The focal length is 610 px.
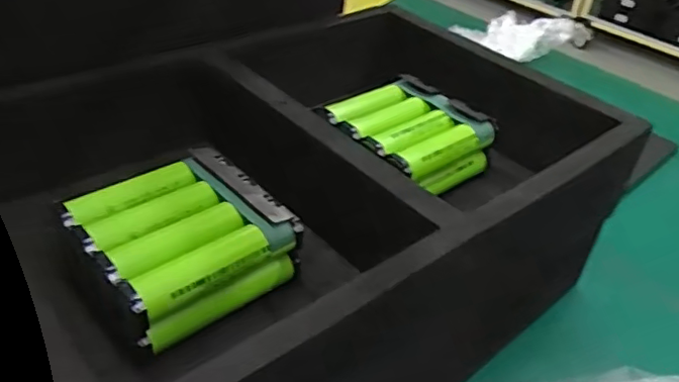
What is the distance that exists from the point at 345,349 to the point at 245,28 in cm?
40.7

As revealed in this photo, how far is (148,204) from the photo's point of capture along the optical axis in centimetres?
47.9

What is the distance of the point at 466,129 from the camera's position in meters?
0.625

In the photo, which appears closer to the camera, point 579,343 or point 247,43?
point 247,43

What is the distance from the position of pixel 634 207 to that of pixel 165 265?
2.350 ft

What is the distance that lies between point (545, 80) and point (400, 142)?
0.623 ft

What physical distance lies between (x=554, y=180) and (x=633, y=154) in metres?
0.119

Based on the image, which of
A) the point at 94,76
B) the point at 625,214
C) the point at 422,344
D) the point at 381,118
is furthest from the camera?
the point at 625,214

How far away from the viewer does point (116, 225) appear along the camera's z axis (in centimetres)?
45.7

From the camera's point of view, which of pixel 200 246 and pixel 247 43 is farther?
pixel 247 43

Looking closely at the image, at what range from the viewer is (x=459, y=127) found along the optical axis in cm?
62.9

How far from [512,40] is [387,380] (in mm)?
965

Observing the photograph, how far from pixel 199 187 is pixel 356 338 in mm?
200

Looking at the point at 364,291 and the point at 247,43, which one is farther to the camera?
the point at 247,43

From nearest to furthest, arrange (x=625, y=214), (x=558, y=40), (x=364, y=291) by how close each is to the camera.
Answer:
(x=364, y=291)
(x=625, y=214)
(x=558, y=40)

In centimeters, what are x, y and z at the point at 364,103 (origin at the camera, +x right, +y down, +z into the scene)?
(2.7, -9.4, 65.5)

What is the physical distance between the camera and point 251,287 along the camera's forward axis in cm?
47.9

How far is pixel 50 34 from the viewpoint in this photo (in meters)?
0.579

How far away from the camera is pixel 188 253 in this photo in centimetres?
44.4

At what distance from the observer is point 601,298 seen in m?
0.787

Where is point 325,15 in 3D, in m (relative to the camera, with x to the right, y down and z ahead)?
(-0.016, -0.206, 0.711)

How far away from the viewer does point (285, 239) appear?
0.477 metres

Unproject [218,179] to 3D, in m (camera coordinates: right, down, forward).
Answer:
(-0.101, -0.010, 0.505)
